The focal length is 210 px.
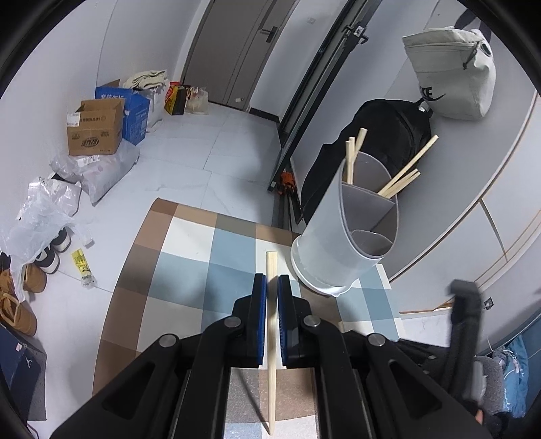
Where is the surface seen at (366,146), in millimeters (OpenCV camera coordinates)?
(232, -203, 432)

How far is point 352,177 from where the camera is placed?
0.792 feet

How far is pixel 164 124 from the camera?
129.1 centimetres

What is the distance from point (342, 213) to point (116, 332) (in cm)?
26.8

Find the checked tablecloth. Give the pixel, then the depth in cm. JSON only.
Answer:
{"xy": [189, 270], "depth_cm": 23.5}

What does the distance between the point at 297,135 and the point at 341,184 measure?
2.703ft

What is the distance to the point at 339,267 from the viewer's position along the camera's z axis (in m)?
0.24

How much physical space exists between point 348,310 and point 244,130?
70.41 inches

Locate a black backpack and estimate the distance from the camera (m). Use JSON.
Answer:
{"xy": [372, 134], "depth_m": 0.421}

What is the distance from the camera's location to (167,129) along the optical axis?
1.24m

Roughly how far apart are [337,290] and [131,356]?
276 mm

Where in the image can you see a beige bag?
(449, 78)

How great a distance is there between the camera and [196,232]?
0.28 m

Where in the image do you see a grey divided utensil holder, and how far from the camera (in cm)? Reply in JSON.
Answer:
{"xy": [338, 243], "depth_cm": 22.5}

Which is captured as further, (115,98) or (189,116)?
(189,116)

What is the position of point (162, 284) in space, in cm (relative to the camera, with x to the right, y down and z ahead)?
(-12.1, 6.1, 20.7)

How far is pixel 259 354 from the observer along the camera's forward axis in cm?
6.0

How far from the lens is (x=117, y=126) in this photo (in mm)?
655

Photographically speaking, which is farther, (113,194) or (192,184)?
(192,184)

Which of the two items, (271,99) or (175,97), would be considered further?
(271,99)

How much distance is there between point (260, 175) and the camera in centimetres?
126.9
